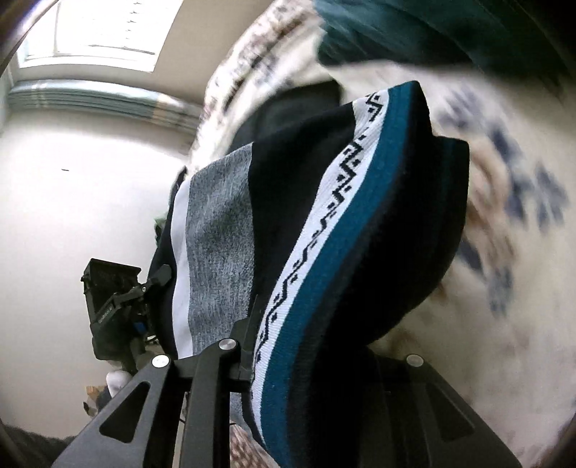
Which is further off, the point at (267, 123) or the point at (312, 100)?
Looks like the point at (267, 123).
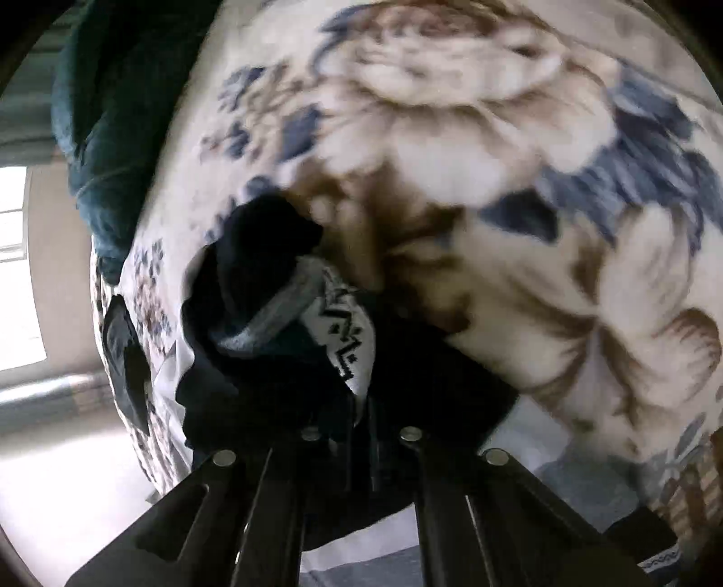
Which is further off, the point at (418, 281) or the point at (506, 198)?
Looks like the point at (418, 281).
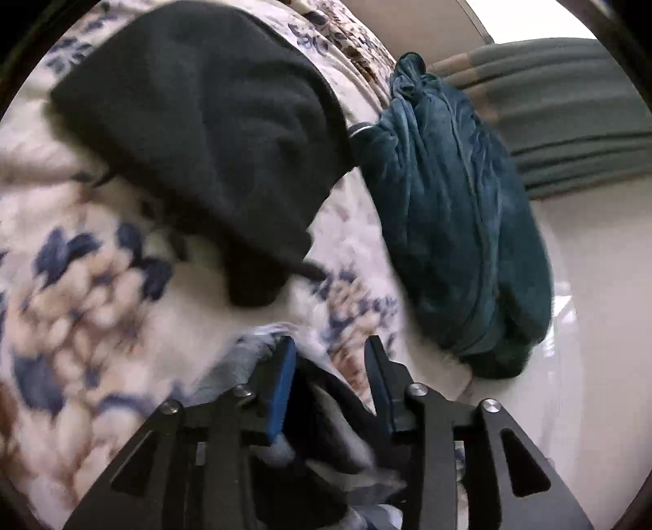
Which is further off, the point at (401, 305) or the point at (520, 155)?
Looks like the point at (520, 155).
